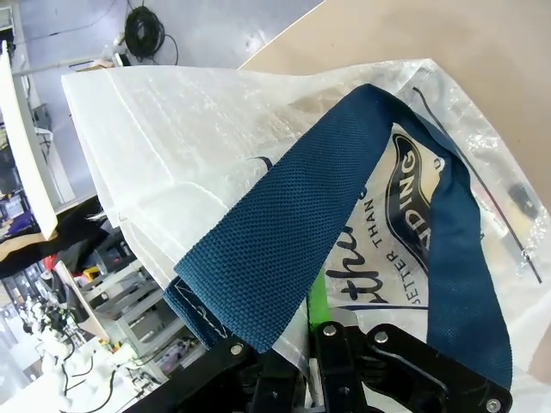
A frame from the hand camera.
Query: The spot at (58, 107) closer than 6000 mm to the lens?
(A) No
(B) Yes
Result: (B) Yes
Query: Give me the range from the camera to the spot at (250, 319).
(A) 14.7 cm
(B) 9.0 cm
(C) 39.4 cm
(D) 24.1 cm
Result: (B) 9.0 cm
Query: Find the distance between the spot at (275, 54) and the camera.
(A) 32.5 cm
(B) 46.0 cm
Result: (A) 32.5 cm
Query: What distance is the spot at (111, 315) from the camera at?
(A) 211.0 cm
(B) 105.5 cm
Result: (A) 211.0 cm
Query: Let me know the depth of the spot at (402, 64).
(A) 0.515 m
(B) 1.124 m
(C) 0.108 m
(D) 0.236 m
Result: (D) 0.236 m
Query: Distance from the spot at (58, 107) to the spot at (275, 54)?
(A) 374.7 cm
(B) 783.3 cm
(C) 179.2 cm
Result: (A) 374.7 cm
